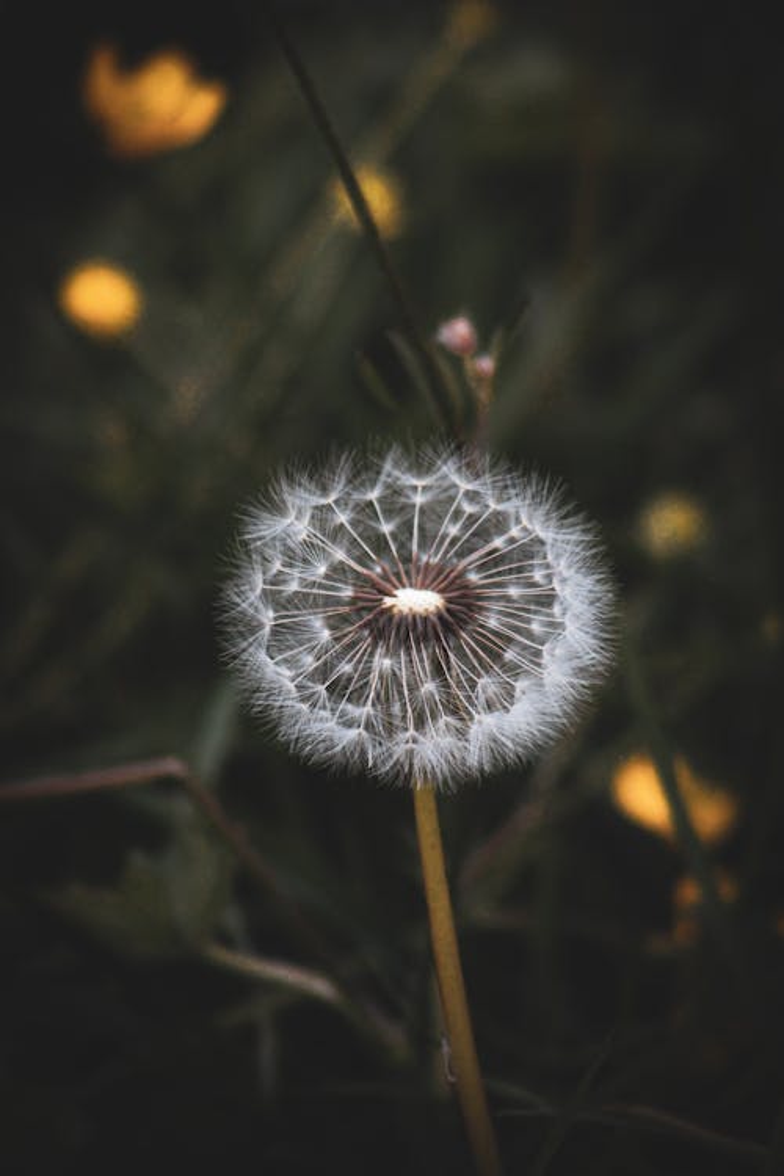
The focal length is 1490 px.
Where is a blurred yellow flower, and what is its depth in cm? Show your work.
Pixel: (149, 101)
Opposite edges: (83, 91), (220, 112)
Size in the image = √((220 − 83)² + (112 − 91)²) = 139 px
True size ≈ 2.5 cm
Depth = focal length × true size ÷ size in the image = 1490 × 2.5 ÷ 139 = 26.8 cm
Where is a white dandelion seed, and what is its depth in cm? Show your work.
Pixel: (419, 613)
Opposite edges: (228, 607), (607, 623)
Size in the image = √((607 − 228)² + (623 − 607)²) = 379 px
True size ≈ 4.4 cm
Depth = focal length × true size ÷ size in the image = 1490 × 4.4 ÷ 379 = 17.3 cm
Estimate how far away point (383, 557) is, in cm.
17.5
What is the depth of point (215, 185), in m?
0.319
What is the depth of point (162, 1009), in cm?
22.1
